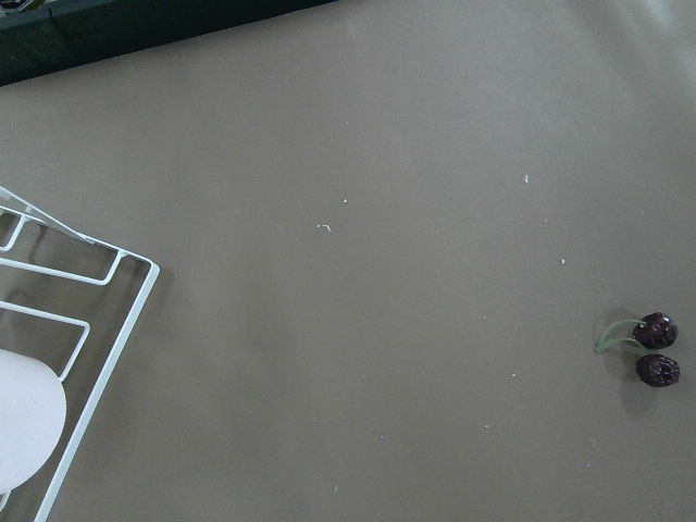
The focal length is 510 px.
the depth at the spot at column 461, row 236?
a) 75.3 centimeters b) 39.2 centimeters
b)
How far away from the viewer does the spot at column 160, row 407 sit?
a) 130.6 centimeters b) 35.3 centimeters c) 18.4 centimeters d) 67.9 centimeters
b)
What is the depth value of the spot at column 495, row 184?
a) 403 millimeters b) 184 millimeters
a)
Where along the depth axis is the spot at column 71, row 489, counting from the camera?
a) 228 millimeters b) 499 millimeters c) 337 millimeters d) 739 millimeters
c)
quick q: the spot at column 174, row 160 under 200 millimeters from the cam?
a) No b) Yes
a)
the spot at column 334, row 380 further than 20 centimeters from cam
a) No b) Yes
b)
